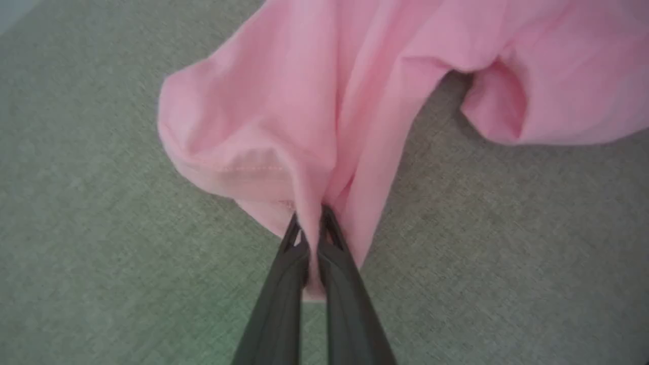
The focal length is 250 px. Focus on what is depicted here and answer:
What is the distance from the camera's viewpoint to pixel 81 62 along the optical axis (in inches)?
5.88

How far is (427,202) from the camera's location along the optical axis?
115 mm

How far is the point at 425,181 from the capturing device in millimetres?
117

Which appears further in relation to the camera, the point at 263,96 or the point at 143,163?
the point at 143,163

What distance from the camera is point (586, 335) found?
4.14 inches

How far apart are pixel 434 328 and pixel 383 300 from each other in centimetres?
2.5

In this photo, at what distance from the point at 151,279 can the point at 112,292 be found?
0.84 inches

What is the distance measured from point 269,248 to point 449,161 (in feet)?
0.310

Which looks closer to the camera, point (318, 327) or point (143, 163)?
point (318, 327)

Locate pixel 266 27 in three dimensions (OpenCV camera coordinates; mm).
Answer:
(-25, -65, 108)

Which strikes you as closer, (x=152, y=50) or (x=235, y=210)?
(x=235, y=210)

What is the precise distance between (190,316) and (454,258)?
0.400 feet

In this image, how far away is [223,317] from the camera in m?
0.108

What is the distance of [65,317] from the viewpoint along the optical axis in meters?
0.113

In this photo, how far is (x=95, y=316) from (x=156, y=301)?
0.034 metres

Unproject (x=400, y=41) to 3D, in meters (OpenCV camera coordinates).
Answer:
(0.033, -0.057, 0.105)

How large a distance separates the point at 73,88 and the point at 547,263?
0.913ft

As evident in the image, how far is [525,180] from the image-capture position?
115mm

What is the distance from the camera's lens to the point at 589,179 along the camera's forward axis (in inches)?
4.52

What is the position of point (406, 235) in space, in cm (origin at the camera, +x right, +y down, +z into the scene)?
(3.7, 2.8, 11.2)

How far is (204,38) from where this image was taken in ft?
0.475
